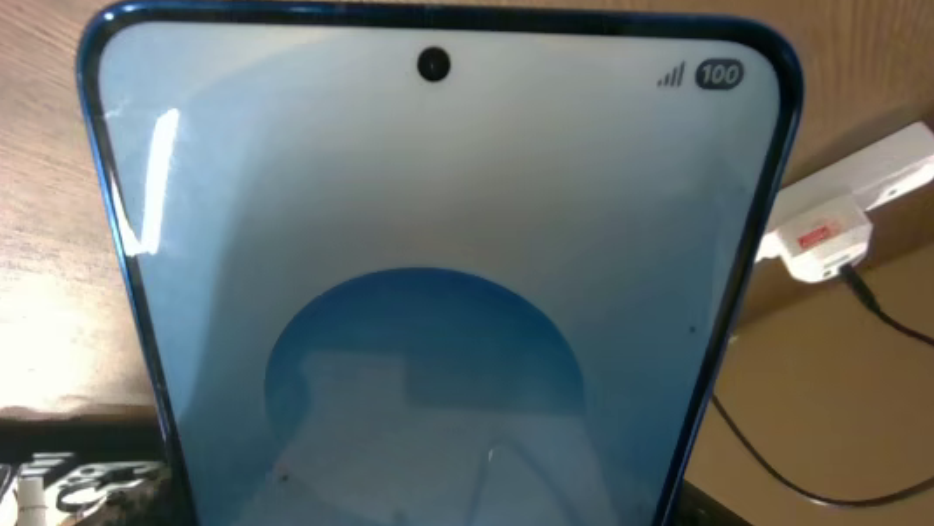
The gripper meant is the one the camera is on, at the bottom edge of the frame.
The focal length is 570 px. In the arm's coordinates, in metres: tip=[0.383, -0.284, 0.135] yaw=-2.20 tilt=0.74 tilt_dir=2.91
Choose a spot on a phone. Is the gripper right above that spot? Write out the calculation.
Phone: pixel (439, 196)
Where the gripper would land: (427, 504)
Offset right in the image ≈ 0.011 m
Offset up in the image ≈ 0.048 m
Image right, in the arm's axes = (cos(yaw), sin(yaw)) = (cos(-2.20), sin(-2.20)) = (-0.589, -0.808)
Image up, in the arm's axes = (-sin(yaw), cos(yaw)) = (0.808, -0.589)
Move = offset right · image right + offset up · image up = 0.011 · (-0.589, -0.808) + 0.048 · (0.808, -0.589) = (0.032, -0.037) m
Target = tip + move = (0.383, -0.284) + (0.032, -0.037) = (0.415, -0.321) m
Length of the move = √(0.032² + (-0.037)²) = 0.049 m
Lined up (within 0.02 m)? 0.049 ≥ 0.02, so no
